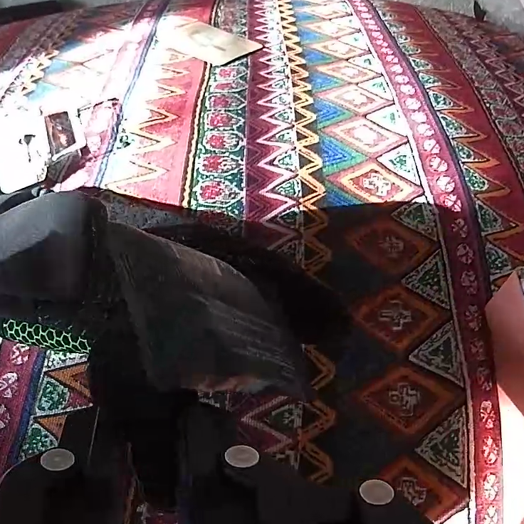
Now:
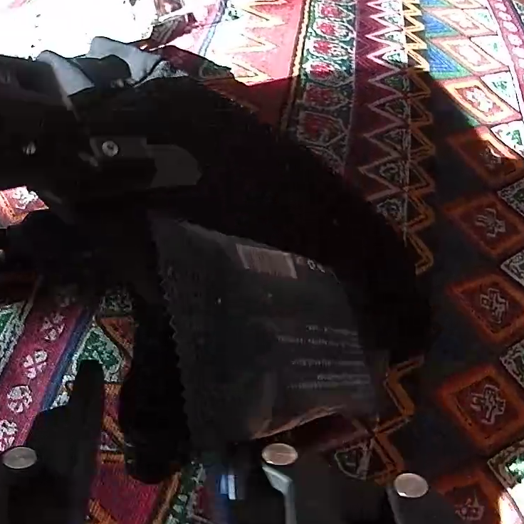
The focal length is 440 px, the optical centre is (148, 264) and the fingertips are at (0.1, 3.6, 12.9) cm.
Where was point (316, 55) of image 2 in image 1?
[206, 175]
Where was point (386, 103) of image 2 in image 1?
[278, 215]
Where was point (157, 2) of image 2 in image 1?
[51, 135]
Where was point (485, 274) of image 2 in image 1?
[393, 370]
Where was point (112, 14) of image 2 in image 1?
[9, 157]
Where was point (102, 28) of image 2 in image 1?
out of view
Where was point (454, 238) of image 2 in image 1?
[358, 341]
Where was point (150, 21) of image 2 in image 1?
[44, 160]
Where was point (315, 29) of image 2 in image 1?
[204, 144]
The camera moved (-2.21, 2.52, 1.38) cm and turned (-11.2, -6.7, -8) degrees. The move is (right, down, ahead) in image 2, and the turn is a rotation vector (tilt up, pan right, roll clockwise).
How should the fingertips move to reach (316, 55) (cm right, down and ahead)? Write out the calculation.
Match in image 1: (206, 175)
Lens distortion: too large to triangulate
Depth ~ 20.6 cm
Right of the camera ~ 9.1 cm
Down from the camera ~ -11.3 cm
From the fingertips = (right, down, depth) - fingertips = (9.1, -11.3, 20.6) - (0.1, 3.6, 12.9) = (9.0, -14.9, 7.7) cm
Between the fingers? no
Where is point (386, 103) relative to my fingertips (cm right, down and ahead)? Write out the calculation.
Match in image 1: (278, 215)
Lens distortion: too large to triangulate
Depth ~ 18.4 cm
Right of the camera ~ 11.8 cm
Down from the camera ~ -8.0 cm
From the fingertips = (right, down, depth) - fingertips = (11.8, -8.0, 18.4) - (0.1, 3.6, 12.9) = (11.7, -11.6, 5.5) cm
Between the fingers? no
